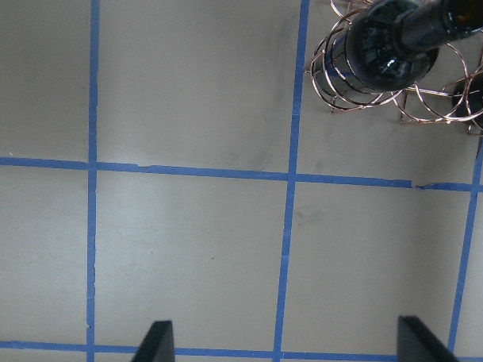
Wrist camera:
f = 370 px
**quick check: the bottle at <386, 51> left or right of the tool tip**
right

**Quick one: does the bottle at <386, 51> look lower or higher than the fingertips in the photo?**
higher

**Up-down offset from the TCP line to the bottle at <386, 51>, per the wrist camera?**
up by 14.8 centimeters

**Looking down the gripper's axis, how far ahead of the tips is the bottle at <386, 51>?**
11.3 centimeters

